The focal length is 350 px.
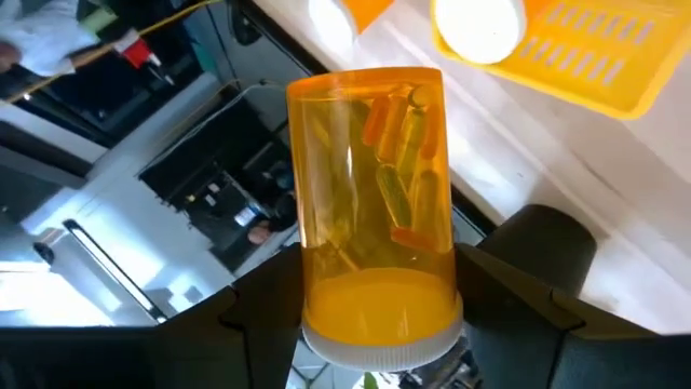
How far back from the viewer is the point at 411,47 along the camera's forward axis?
31.2 cm

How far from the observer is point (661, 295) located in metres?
0.319

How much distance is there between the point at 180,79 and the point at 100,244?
5.803 ft

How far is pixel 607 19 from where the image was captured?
170mm

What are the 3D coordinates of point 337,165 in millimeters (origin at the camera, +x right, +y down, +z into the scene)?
(-3, -8, 81)

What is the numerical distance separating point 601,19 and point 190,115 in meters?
3.858

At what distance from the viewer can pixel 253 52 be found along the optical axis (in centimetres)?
346.8

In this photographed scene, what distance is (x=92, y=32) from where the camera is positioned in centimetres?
205.0

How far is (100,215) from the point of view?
328.0cm

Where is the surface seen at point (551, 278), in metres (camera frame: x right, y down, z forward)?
(0.173, 0.067, 0.296)

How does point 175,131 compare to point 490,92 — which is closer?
point 490,92

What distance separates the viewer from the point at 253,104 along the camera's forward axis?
372.9 centimetres

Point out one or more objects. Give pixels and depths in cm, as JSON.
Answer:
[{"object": "pill bottle", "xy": [377, 205], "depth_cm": 8.1}]

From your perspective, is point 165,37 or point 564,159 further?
point 165,37

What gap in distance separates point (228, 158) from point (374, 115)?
3.579 m

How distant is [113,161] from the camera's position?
10.799 ft

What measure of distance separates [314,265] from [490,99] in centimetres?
25.8

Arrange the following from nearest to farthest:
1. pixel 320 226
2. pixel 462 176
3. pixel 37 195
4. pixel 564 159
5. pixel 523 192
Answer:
pixel 320 226
pixel 564 159
pixel 523 192
pixel 462 176
pixel 37 195
